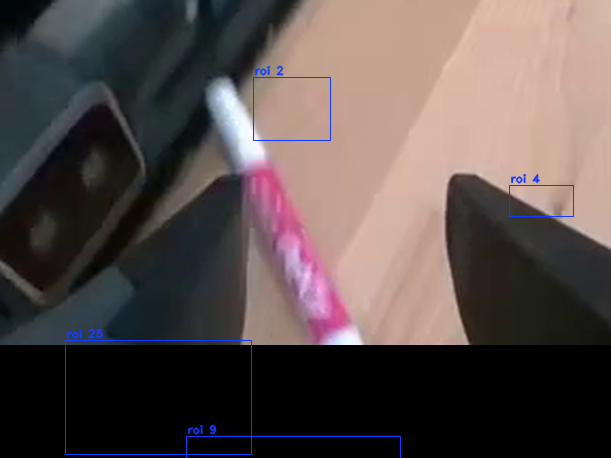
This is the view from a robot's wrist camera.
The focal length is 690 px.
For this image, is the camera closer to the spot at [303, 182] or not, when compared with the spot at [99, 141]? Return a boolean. False
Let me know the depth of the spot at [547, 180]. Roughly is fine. Approx. 209 mm.
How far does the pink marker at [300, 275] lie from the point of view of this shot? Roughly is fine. Approx. 191 mm.
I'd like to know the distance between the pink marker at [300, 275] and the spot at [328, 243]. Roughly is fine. Approx. 14 mm.
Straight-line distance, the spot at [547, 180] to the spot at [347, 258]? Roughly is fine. Approx. 64 mm.
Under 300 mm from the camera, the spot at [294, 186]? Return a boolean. True
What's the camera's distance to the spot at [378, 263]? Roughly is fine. Approx. 199 mm.
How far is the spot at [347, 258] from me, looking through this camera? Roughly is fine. Approx. 199 mm.
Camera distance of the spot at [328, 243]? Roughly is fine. Approx. 201 mm.
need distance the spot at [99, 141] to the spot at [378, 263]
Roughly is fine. Approx. 85 mm.
